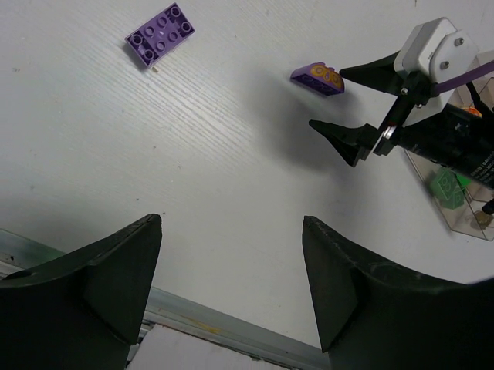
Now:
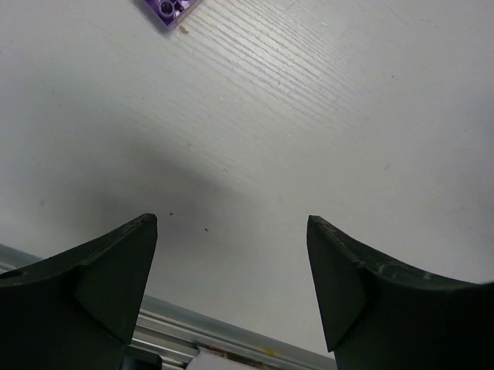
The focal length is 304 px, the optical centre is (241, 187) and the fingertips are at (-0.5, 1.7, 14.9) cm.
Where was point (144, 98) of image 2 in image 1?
[122, 112]
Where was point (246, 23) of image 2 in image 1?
[196, 70]
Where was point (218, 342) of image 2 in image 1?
[166, 320]
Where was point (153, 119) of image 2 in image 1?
[129, 128]
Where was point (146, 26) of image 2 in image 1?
[129, 64]
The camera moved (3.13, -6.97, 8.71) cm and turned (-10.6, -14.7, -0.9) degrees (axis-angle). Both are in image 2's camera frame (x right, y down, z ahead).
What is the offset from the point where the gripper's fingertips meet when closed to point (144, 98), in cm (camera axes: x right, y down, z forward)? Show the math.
In image 1: (122, 112)
Lens distortion: small
Corrected for the turn = (122, 112) rotated by (10.6, 14.7, 0.9) degrees = (203, 54)
Parallax in x = 203 - 144 = 59 px
Pixels from centre = 203 - 241 = -38 px
Depth = (focal length * move right - pixels from centre * move ahead) / parallax = (304 * 3.13 - (-38) * 8.71) / 59 = (951.52 - (-330.98)) / 59 = 1282.5 / 59 = 21.7 cm
Right of the camera = (x - centre x) * depth / focal length = (144 - 241) * 21.7 / 304 = -6.9 cm
Down from the camera = (y - centre y) * depth / focal length = (98 - 187) * 21.7 / 304 = -6.4 cm
From the fingertips = (right, down, depth) - fingertips = (-6.9, -6.4, 21.7) - (-0.5, 1.7, 14.9) = (-6.4, -8.1, 6.8) cm
Between the fingers? no
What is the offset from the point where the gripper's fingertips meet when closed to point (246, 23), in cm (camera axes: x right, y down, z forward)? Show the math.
In image 1: (196, 70)
Lens distortion: small
Corrected for the turn = (196, 70) rotated by (10.6, 14.7, 0.9) degrees = (277, 0)
Parallax in x = 277 - 246 = 31 px
Pixels from centre = 277 - 241 = 36 px
Depth = (focal length * move right - pixels from centre * move ahead) / parallax = (304 * 3.13 - 36 * 8.71) / 31 = (951.52 - 313.56) / 31 = 637.96 / 31 = 20.6 cm
Right of the camera: about 0.4 cm
Down from the camera: about -11.3 cm
From the fingertips = (right, down, depth) - fingertips = (0.4, -11.3, 20.6) - (-0.5, 1.7, 14.9) = (0.9, -13.0, 5.7) cm
Between the fingers? no
